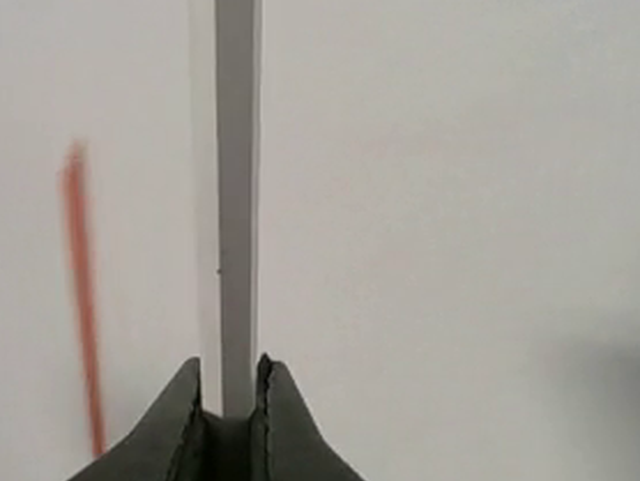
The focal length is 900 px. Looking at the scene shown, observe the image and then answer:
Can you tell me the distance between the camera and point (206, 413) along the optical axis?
0.12 metres

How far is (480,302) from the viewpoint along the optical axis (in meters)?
0.23

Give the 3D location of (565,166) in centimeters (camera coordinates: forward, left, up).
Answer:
(20.9, -5.6, 1.6)

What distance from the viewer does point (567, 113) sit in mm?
206

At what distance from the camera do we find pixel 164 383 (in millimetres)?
402

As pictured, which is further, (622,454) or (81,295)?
(81,295)

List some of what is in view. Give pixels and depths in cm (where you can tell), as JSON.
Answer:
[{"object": "white chopstick", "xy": [231, 60]}, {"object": "red-orange chopstick", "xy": [81, 304], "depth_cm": 47.5}]

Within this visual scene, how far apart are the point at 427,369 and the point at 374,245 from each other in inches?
1.57

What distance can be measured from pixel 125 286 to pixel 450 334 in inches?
8.54

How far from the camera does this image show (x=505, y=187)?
0.22 m

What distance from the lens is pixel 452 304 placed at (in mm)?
244

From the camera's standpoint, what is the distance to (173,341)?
0.39m

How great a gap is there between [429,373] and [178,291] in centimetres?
15.2

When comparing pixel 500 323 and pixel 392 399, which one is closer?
pixel 500 323

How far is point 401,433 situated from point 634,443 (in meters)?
0.08

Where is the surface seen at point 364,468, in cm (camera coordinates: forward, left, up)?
(28.6, -1.4, -7.3)

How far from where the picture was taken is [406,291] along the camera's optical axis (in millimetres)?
258

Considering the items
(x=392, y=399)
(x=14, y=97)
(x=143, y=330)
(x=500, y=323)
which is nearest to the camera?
(x=500, y=323)
